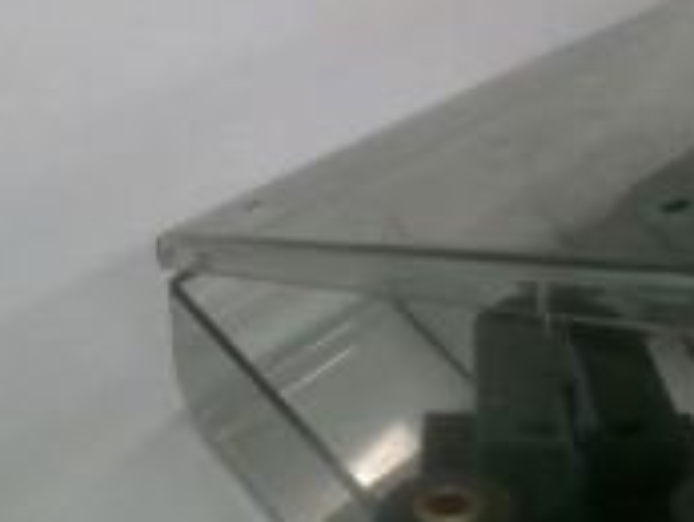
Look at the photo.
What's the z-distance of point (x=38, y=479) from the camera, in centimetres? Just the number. 18.5
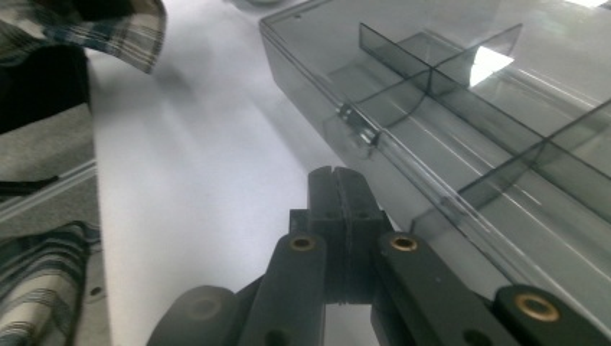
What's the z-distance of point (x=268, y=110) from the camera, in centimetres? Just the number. 18.9
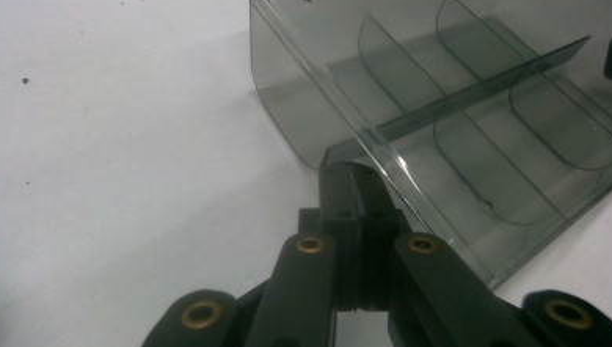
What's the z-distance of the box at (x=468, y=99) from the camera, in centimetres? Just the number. 15.7
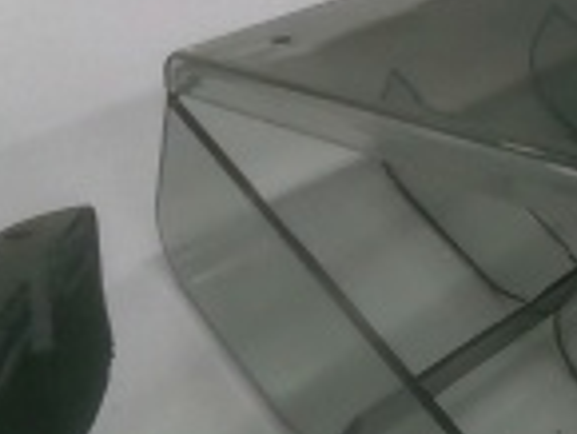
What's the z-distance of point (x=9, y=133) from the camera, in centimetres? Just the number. 19.0
